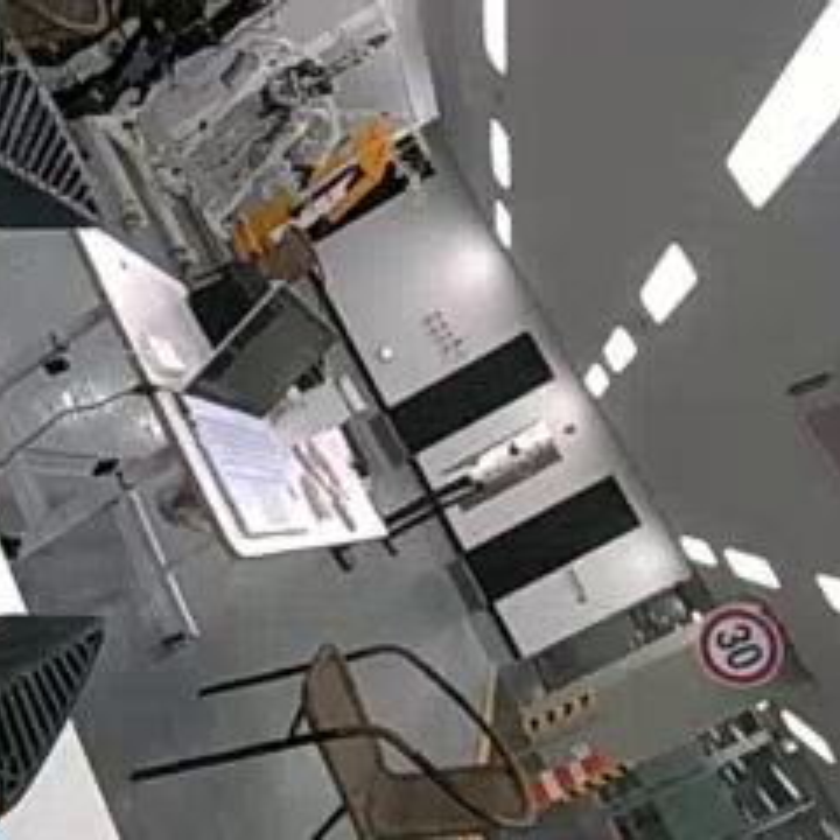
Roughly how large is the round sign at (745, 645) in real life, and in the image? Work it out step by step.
Actual size ~ 46.3 cm
Edge pixels: (701, 645), (782, 645)
Size in pixels = 782 - 701 = 81 px
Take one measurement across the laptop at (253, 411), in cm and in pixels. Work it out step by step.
Actual size ~ 34.0 cm
Edge pixels: (240, 522), (267, 296)
Size in pixels = sqrt((267 - 240)**2 + (522 - 296)**2) = 228 px
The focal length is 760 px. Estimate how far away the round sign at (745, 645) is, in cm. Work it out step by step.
Depth = focal length * actual size / size in pixels = 760 * 46.3 / 81 = 434.4 cm
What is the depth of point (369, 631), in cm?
436.7
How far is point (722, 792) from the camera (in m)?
8.781
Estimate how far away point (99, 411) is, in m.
2.652
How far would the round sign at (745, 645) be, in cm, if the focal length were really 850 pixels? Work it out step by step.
Depth = focal length * actual size / size in pixels = 850 * 46.3 / 81 = 485.9 cm
